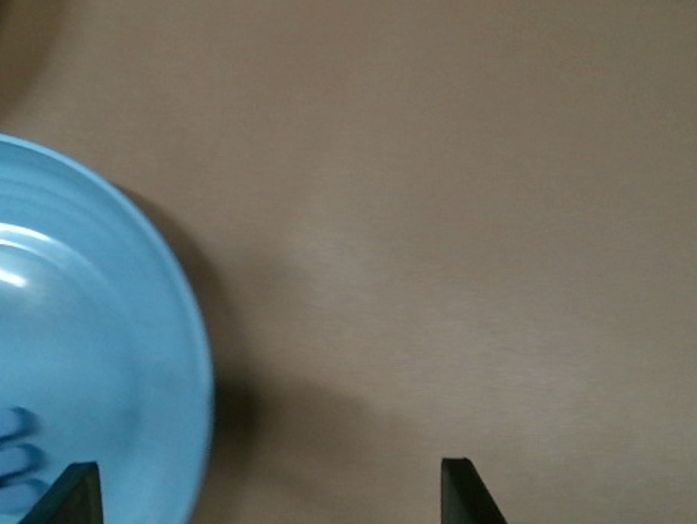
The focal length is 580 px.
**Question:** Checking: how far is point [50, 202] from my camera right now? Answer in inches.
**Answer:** about 8.4 inches

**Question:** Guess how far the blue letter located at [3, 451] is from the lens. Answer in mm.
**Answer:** about 206 millimeters

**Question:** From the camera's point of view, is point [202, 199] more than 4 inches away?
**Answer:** yep

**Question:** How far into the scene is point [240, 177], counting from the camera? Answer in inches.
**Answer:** about 9.2 inches

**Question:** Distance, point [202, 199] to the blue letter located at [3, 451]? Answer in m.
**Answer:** about 0.121 meters

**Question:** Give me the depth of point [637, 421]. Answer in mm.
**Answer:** about 239 millimeters

